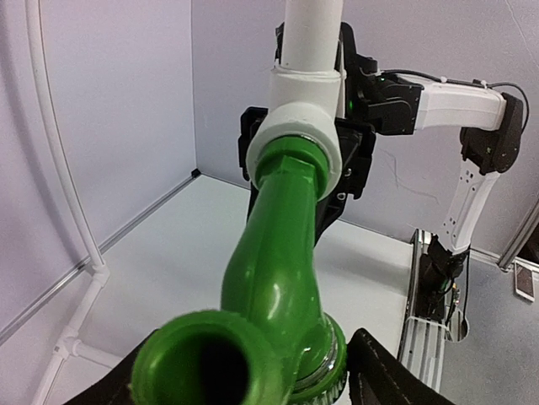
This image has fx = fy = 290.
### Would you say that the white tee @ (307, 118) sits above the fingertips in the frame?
yes

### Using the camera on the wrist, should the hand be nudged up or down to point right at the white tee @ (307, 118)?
up

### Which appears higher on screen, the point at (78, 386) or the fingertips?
the fingertips

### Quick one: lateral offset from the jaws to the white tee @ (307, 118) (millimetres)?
17 mm to the right

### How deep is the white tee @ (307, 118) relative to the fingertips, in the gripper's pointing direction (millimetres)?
47 mm

